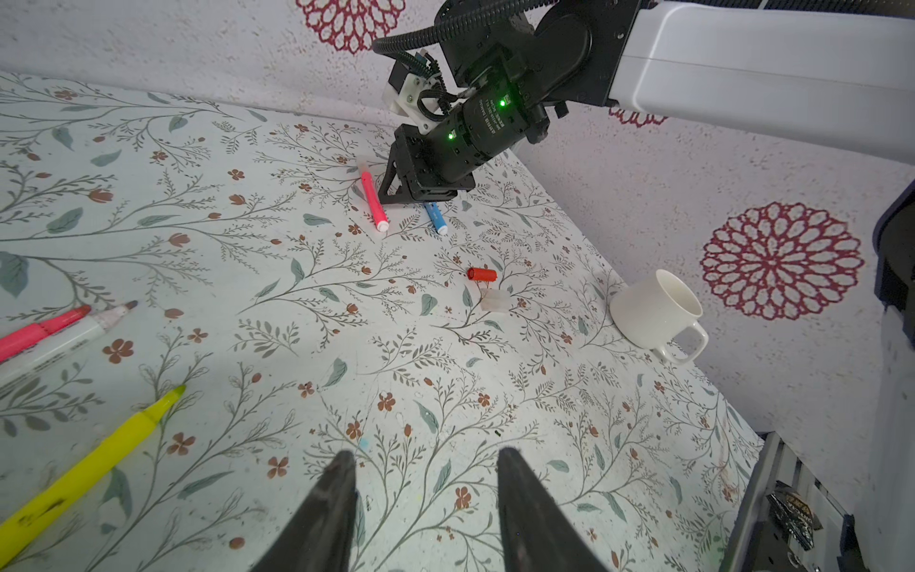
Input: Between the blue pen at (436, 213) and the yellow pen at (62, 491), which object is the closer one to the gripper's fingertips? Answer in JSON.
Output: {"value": "yellow pen"}
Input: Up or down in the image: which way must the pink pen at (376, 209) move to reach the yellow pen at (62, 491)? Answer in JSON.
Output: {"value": "down"}
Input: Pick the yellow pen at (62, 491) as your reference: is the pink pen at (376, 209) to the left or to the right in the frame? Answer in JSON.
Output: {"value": "right"}
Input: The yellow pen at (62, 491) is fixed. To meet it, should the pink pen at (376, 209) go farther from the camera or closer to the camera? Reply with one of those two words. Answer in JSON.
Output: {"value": "closer"}
